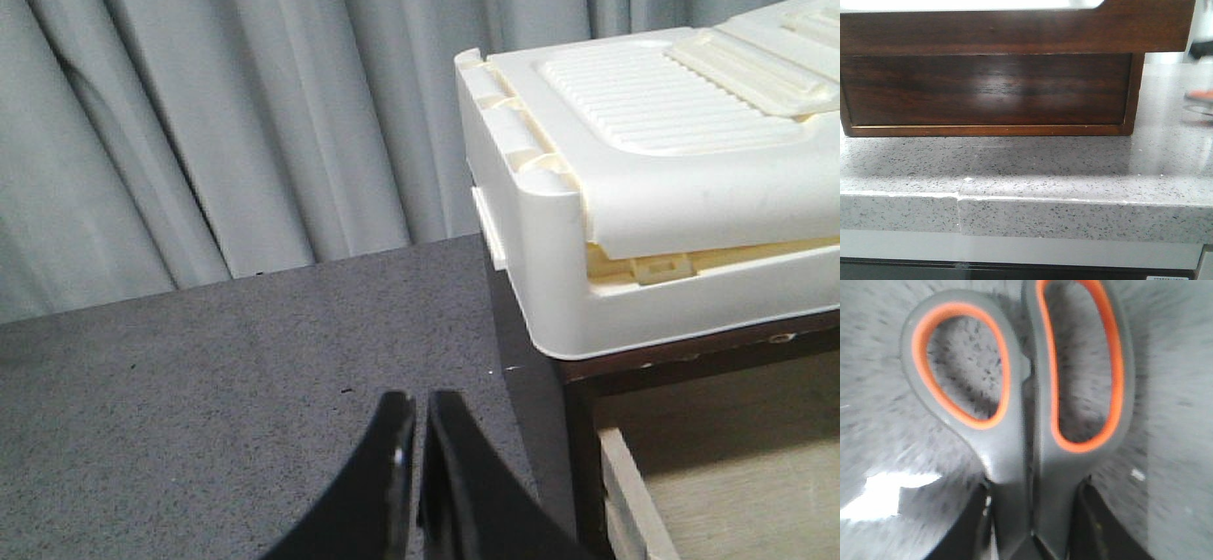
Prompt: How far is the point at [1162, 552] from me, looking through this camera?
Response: 135 millimeters

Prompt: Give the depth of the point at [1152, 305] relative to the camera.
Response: 127 millimeters

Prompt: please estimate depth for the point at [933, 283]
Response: 122 millimeters

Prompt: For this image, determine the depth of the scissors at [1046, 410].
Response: 115 millimeters

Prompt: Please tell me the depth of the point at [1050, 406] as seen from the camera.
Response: 115 millimeters

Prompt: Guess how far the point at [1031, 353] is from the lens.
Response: 123 millimeters

